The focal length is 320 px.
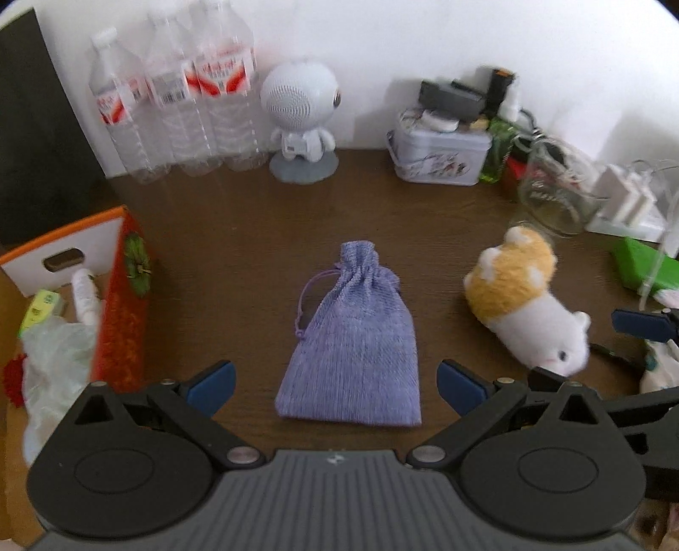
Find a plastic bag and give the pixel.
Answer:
[55, 352]

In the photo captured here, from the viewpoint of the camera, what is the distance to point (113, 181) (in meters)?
0.38

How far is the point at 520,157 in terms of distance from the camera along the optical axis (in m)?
0.31

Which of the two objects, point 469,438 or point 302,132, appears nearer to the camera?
point 469,438

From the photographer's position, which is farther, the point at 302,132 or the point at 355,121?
the point at 355,121

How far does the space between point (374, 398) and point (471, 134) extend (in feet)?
0.94

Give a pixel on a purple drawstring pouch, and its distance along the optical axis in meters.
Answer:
(354, 339), 0.197 meters

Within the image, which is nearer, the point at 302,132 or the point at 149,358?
the point at 149,358

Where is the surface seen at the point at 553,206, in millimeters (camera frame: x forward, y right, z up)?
(219, 183, 67)

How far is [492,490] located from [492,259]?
194mm

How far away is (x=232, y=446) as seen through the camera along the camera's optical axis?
0.06m

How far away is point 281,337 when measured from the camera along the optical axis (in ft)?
0.78

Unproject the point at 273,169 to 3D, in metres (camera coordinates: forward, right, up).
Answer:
(0.349, -0.074, 0.135)

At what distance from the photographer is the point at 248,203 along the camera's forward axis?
1.064ft

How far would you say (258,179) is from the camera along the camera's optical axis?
0.35 m

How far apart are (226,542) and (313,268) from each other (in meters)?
0.25

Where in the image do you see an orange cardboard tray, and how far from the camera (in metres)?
(121,305), 0.196 metres

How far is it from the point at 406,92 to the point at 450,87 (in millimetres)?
56

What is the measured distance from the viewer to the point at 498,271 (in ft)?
0.67

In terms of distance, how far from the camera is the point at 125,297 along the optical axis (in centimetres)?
20.6
